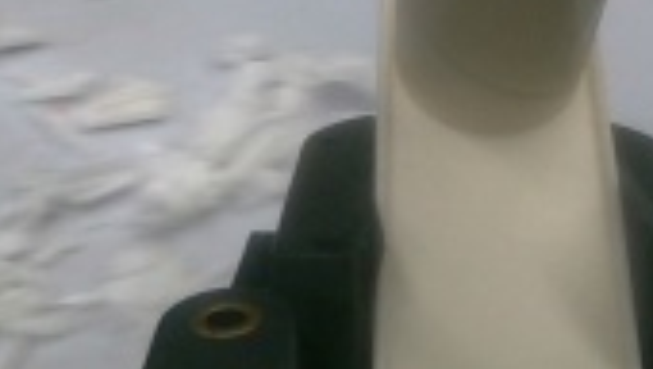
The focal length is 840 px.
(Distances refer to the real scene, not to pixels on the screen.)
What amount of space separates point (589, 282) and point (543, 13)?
0.094 feet

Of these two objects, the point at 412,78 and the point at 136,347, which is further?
the point at 136,347

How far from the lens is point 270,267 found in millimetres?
81

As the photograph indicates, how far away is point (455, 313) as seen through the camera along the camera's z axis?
0.274 feet

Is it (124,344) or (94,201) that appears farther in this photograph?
(94,201)

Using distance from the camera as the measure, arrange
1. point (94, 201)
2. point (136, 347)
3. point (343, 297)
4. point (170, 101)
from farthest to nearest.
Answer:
point (170, 101) > point (94, 201) > point (136, 347) > point (343, 297)

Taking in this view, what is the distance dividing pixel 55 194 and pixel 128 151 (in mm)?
28

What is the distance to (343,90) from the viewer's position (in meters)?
0.313

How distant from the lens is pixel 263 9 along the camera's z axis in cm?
33.9

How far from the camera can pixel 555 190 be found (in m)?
0.090

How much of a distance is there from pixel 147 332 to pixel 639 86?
0.690 feet

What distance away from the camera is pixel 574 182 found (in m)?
0.090

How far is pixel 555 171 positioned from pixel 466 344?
0.023m

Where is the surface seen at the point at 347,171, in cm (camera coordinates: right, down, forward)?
(0.3, -0.2, 9.5)

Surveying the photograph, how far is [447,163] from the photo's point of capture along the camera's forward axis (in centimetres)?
9.3

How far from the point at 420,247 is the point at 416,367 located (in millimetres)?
13

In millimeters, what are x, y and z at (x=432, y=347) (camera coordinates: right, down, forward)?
(11, 16, 82)

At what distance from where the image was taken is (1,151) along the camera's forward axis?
0.931 ft

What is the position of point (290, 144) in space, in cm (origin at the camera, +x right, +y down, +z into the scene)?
(-1.2, -1.4, 29.4)

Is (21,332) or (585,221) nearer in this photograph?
(585,221)

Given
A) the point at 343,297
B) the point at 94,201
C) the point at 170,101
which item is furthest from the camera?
the point at 170,101

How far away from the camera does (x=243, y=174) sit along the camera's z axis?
0.284 m

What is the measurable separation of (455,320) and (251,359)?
0.024 metres
